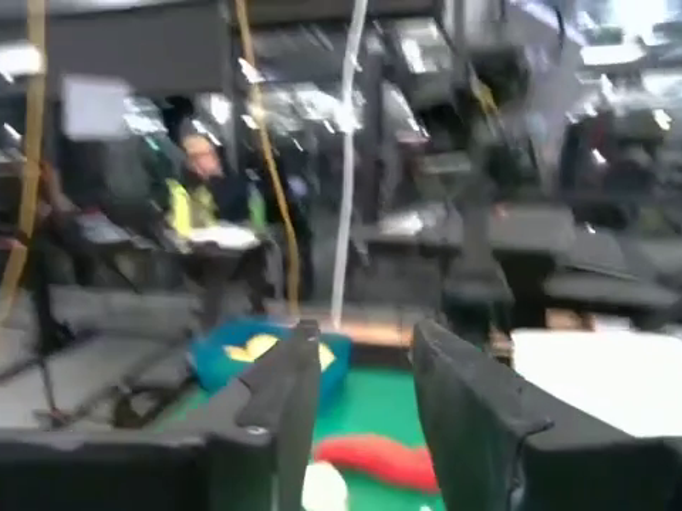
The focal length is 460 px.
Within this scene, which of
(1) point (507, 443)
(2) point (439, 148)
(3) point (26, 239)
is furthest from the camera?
(3) point (26, 239)

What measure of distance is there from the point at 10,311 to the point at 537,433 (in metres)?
3.893

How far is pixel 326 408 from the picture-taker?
56.8 cm

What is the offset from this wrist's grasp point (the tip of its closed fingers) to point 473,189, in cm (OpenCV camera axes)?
(12.7, -8.7, 35.9)

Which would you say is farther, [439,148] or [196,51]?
[196,51]

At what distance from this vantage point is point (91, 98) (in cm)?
275.7

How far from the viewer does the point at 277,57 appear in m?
3.034

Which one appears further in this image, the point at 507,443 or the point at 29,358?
the point at 29,358

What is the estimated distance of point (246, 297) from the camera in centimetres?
226.5

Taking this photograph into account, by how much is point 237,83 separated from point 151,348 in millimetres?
1762

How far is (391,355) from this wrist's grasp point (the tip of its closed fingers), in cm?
59.9

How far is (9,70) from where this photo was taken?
300.8 cm

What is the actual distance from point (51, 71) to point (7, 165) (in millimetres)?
1361

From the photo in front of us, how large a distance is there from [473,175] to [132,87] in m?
3.074

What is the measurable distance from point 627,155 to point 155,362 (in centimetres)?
319.0

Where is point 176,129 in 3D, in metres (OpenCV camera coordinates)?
(-1.102, -0.841, 3.045)

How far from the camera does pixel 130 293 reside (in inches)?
133.44

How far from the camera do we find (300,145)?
311.8 centimetres

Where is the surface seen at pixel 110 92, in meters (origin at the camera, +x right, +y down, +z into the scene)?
(-1.450, -1.019, 2.827)

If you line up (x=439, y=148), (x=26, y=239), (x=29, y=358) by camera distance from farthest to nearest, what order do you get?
(x=29, y=358), (x=26, y=239), (x=439, y=148)

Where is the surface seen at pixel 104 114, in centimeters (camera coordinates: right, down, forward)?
(-148.0, -88.2, 281.6)

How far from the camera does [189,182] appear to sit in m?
2.446

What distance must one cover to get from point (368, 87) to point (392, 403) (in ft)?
2.334

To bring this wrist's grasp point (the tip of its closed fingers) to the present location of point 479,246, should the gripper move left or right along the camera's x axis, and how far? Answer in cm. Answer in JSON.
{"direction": "right", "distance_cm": 19.2}

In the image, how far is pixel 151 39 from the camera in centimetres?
293.0

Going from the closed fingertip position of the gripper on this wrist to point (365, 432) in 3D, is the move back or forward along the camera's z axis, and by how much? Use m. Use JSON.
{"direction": "forward", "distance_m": 0.410}

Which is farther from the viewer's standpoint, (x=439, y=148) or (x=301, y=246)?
(x=301, y=246)
